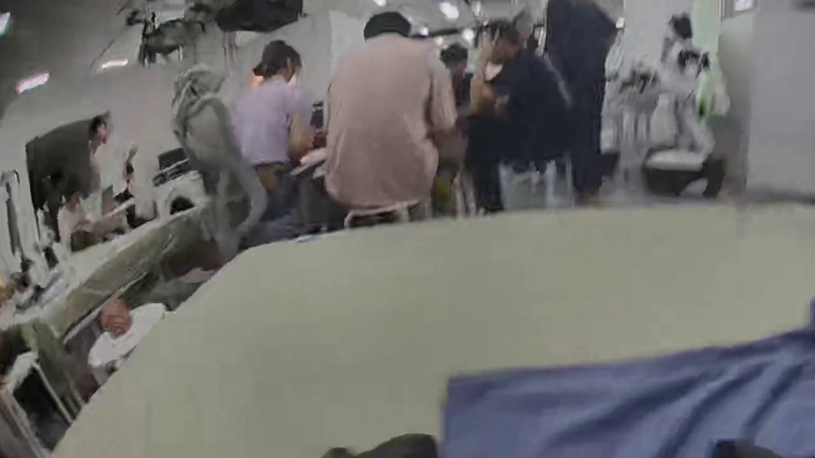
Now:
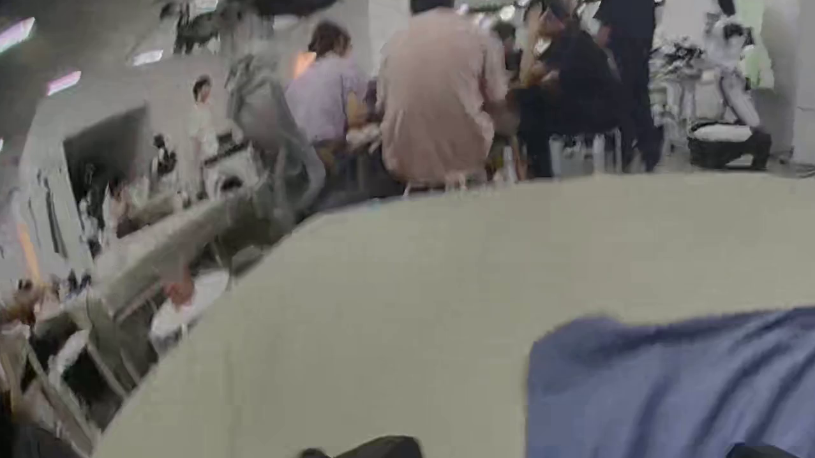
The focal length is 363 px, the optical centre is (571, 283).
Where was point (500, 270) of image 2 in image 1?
[421, 321]
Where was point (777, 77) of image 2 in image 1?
[732, 103]
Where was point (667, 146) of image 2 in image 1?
[621, 172]
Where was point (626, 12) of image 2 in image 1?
[580, 37]
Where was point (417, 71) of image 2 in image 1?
[360, 97]
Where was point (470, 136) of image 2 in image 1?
[414, 165]
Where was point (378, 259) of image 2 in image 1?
[302, 304]
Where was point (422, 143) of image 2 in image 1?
[364, 172]
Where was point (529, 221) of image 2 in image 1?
[459, 263]
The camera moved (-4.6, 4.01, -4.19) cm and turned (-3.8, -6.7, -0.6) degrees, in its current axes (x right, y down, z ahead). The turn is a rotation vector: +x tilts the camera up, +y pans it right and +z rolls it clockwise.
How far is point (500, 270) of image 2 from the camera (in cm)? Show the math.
Match in image 1: (421, 321)
Lens distortion: too large to triangulate
Depth by eye: about 56.3 cm
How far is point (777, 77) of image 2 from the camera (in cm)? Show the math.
Match in image 1: (732, 103)
Lens distortion: too large to triangulate
Depth by eye: about 270.9 cm
